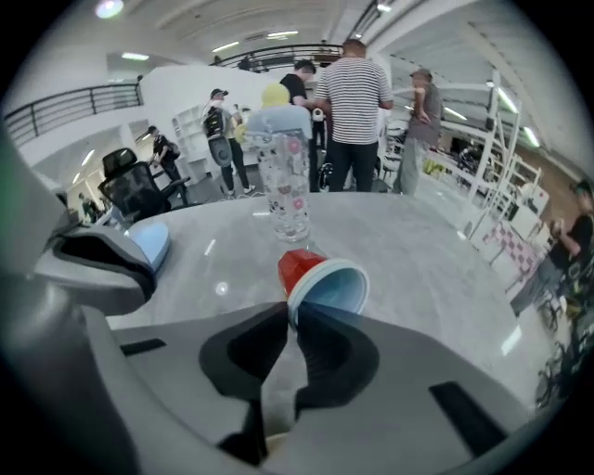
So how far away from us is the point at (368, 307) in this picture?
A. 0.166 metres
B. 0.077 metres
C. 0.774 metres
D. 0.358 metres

A

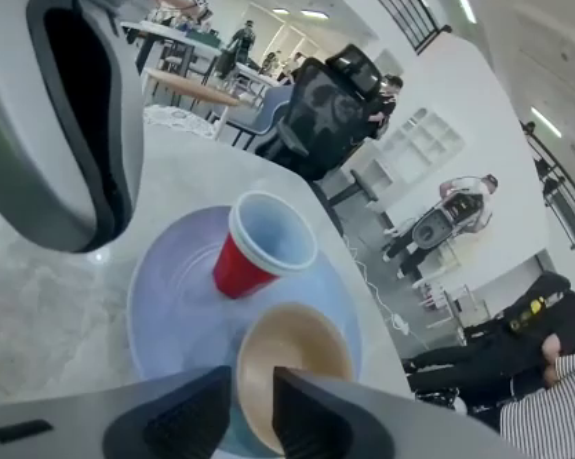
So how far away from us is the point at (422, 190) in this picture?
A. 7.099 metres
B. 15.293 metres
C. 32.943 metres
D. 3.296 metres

D

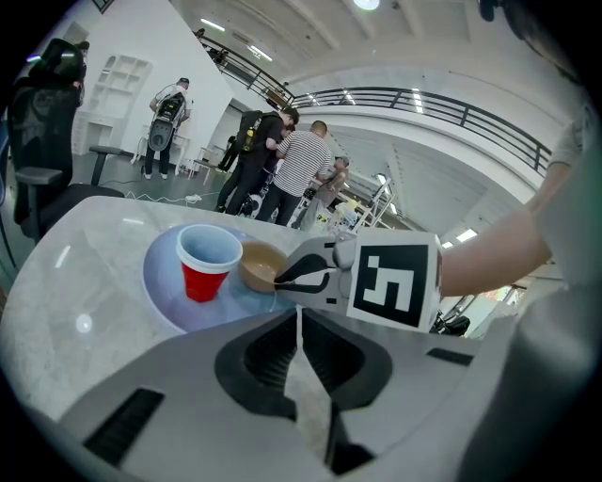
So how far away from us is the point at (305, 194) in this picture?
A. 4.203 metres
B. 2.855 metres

B

